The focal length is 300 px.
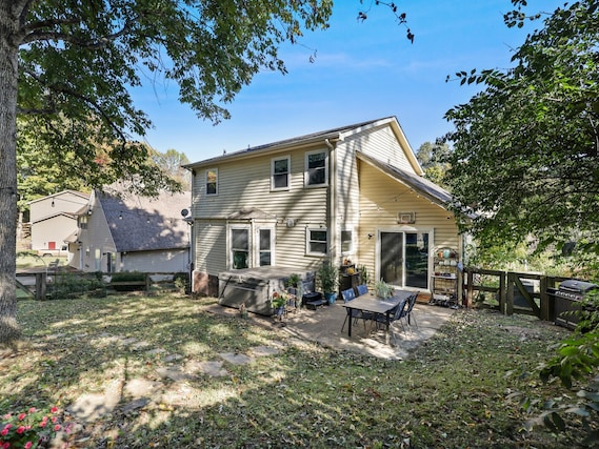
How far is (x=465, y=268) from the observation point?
31.2 feet

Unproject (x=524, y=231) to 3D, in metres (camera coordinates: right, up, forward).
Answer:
(2.68, -0.09, 3.52)

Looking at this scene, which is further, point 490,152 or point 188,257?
point 188,257

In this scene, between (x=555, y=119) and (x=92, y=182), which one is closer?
(x=555, y=119)

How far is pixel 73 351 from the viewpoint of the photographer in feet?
18.5

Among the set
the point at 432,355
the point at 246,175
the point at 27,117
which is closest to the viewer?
the point at 432,355

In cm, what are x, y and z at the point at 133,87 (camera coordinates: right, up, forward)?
(-514, 424, 965)

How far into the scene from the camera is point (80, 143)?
1037 centimetres

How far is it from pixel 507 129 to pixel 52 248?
1606 inches

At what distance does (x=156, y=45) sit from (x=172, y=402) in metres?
8.73

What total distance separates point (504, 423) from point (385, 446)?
1.35 metres

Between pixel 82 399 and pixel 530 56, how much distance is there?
6.84m

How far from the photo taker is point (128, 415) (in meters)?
3.71

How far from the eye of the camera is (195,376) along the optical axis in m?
4.92

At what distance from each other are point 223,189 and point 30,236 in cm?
3732

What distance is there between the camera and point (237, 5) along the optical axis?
657 cm

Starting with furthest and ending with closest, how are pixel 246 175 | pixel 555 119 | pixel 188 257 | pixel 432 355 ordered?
pixel 188 257 > pixel 246 175 > pixel 432 355 > pixel 555 119

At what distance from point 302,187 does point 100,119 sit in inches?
278

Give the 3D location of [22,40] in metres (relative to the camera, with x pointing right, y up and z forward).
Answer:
(-5.08, 3.39, 5.81)

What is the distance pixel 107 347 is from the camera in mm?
6054

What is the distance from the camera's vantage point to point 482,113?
390 centimetres

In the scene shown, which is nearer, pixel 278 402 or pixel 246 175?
pixel 278 402

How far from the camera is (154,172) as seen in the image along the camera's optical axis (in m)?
11.2
